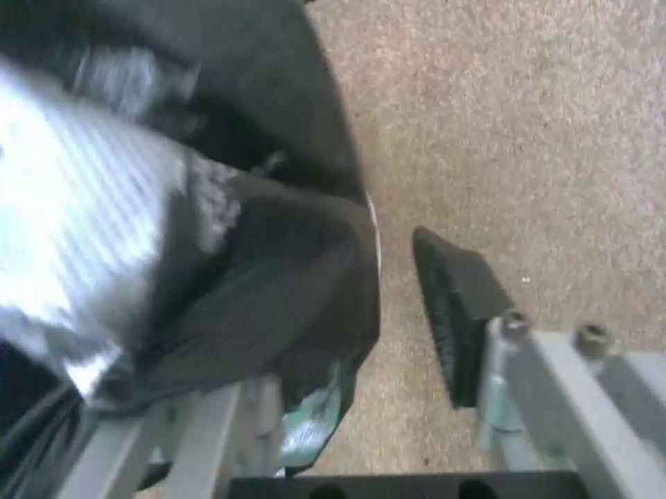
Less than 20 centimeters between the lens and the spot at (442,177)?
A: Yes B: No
B: No
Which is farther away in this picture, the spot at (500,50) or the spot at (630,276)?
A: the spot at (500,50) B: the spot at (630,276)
A: the spot at (500,50)
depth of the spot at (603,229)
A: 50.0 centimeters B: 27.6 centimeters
B: 27.6 centimeters
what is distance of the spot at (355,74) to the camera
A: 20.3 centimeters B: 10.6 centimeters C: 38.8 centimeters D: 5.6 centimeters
C: 38.8 centimeters
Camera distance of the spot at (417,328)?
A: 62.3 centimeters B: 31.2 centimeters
B: 31.2 centimeters
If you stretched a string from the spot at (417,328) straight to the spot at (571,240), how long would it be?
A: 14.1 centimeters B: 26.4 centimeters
A: 14.1 centimeters
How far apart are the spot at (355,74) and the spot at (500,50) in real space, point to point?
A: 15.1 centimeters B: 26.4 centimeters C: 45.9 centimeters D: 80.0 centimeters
A: 15.1 centimeters
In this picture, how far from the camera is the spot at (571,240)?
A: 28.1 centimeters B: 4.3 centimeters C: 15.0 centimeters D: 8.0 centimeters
A: 28.1 centimeters
